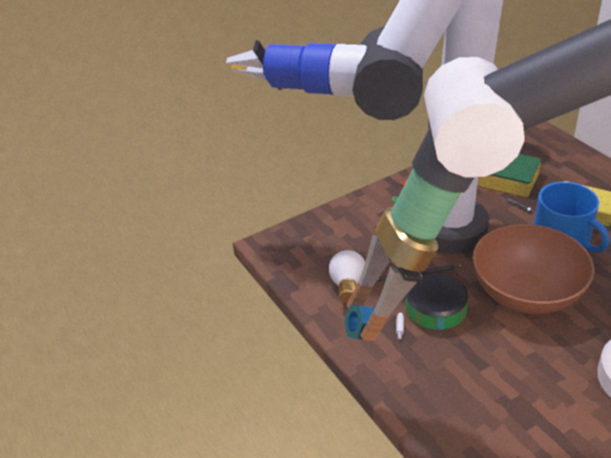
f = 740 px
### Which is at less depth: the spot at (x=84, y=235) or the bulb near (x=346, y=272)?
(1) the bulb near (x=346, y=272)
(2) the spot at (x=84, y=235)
(1) the bulb near (x=346, y=272)

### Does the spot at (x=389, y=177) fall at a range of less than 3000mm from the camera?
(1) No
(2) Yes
(2) Yes

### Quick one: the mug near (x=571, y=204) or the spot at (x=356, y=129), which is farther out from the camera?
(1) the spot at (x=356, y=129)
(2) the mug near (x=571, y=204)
(1) the spot at (x=356, y=129)

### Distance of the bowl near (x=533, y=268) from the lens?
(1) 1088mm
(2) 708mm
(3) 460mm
(1) 1088mm

